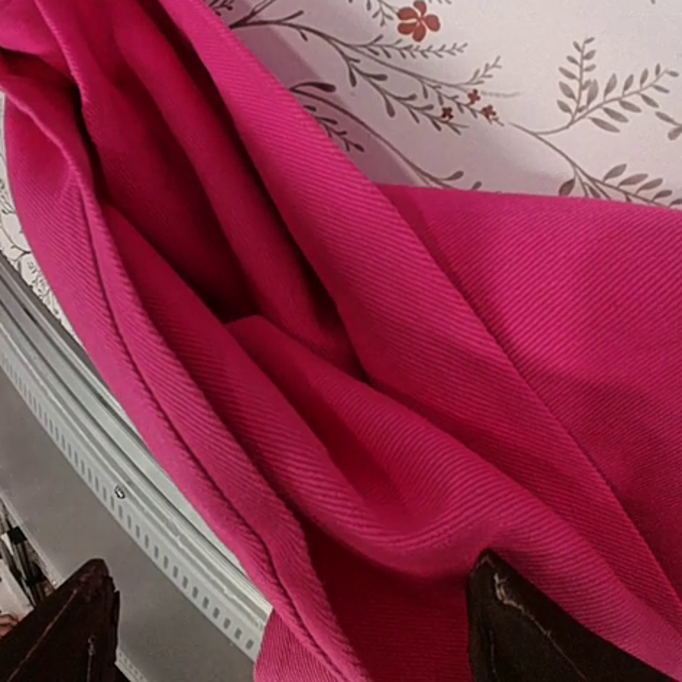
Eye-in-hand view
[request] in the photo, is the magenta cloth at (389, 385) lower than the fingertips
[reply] No.
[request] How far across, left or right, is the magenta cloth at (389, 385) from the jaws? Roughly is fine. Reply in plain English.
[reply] 1 inch right, more or less.
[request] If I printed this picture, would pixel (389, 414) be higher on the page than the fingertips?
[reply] Yes.
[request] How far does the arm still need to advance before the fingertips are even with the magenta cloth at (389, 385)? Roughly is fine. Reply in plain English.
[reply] 2 inches forward.
